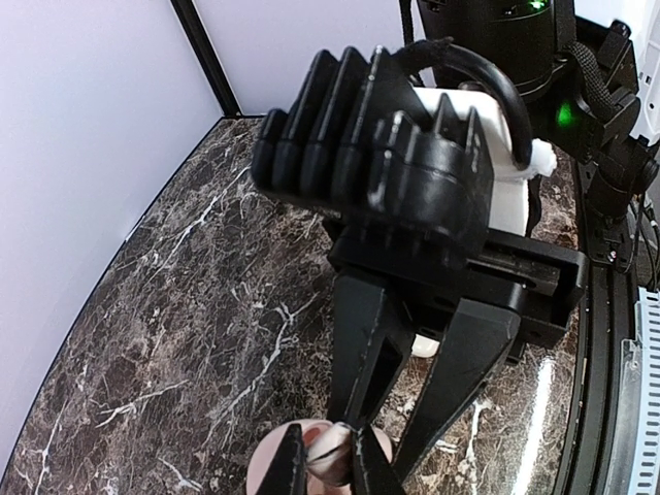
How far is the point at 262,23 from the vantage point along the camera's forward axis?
0.598 metres

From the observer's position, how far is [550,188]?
429 millimetres

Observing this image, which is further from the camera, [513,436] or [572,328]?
[572,328]

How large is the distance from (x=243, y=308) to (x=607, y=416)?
1.454 feet

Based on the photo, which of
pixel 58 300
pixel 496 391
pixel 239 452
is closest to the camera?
pixel 496 391

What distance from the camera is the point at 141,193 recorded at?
636mm

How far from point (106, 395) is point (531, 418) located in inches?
20.63

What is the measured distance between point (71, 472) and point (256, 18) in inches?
33.11

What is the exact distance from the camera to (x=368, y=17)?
51.4 centimetres

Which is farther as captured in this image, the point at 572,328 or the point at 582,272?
the point at 572,328

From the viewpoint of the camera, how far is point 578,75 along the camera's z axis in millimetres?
124

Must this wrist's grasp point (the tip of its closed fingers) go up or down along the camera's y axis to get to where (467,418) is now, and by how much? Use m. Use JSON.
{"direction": "down", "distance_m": 0.111}

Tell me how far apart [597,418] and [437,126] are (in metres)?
0.380

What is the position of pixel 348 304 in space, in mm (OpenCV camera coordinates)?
(9, 19, 118)

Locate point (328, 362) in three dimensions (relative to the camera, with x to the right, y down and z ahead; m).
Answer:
(0.008, 0.123, 0.372)

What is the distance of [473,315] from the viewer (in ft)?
0.317

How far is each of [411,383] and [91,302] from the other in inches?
20.55

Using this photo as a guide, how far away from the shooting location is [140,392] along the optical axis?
397 millimetres

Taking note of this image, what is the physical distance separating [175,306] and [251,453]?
23.3 cm

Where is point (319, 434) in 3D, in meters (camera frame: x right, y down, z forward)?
(-0.001, 0.048, 0.083)

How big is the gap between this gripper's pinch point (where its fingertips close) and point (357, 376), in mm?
24

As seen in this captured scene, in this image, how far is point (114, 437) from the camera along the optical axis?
36.4 centimetres

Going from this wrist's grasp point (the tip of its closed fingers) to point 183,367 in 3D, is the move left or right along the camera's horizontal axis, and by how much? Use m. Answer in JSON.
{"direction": "left", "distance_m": 0.177}

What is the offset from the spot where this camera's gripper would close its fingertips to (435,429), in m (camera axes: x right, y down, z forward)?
(0.033, 0.002, 0.003)

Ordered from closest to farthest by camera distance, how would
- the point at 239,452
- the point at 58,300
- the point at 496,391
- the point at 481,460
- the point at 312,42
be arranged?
the point at 481,460 < the point at 496,391 < the point at 239,452 < the point at 58,300 < the point at 312,42

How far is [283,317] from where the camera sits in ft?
1.373

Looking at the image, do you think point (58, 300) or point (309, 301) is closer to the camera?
point (309, 301)
